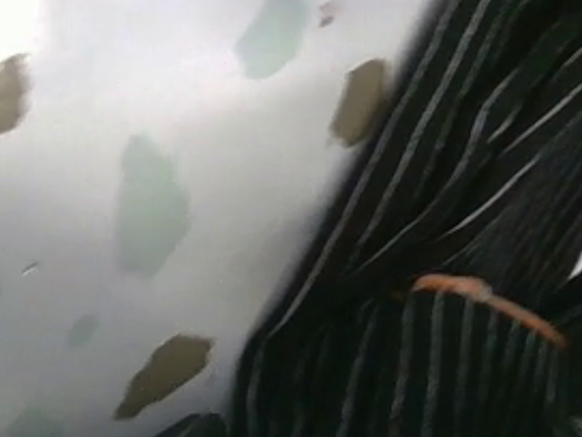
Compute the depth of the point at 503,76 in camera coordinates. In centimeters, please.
Roughly 16.0 centimeters.
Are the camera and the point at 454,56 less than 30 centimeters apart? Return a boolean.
True
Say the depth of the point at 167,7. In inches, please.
Maybe 4.6 inches.
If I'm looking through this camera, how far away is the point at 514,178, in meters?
0.165 meters, roughly.
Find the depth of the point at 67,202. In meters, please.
I'd estimate 0.118 meters.
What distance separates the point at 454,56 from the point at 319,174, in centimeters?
I get 3.4 centimeters.
